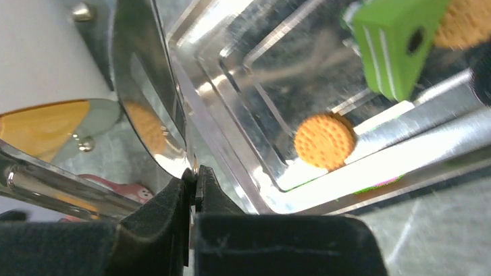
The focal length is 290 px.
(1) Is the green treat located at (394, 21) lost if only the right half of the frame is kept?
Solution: no
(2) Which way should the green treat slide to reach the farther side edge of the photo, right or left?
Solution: left
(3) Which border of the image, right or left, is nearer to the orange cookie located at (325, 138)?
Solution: right
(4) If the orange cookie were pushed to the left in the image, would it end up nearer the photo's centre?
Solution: yes
